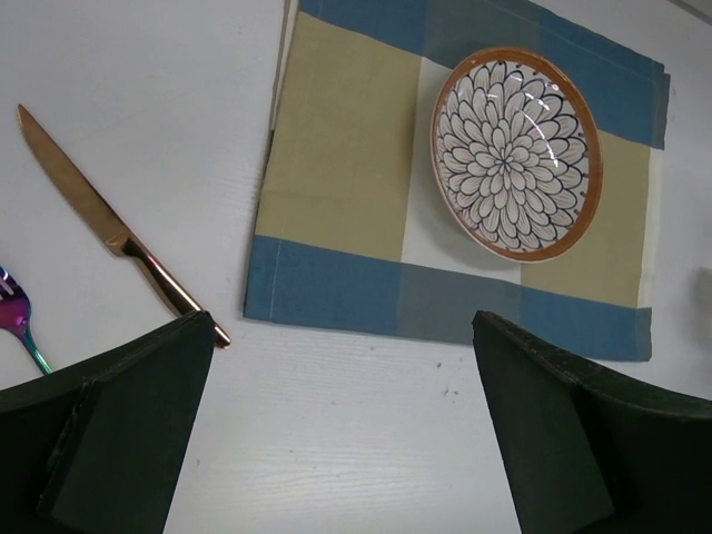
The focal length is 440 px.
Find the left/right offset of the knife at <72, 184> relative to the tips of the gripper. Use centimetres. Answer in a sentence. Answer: Measured sideways from the fingers, the position of the knife at <72, 184> is 19.3 centimetres left.
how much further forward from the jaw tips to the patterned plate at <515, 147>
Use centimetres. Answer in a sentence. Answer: The forward distance from the fingertips along the approach axis to the patterned plate at <515, 147> is 29.2 centimetres.
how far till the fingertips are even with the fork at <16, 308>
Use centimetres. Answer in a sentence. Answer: Measured along the approach axis, the fingertips are short of the fork at <16, 308> by 8.0 centimetres.
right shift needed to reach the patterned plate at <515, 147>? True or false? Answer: true
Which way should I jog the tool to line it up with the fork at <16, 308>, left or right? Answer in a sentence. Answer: For alignment with the fork at <16, 308>, the direction of travel is left.
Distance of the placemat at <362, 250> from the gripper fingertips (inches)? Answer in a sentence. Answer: The distance from the fingertips to the placemat at <362, 250> is 9.0 inches.
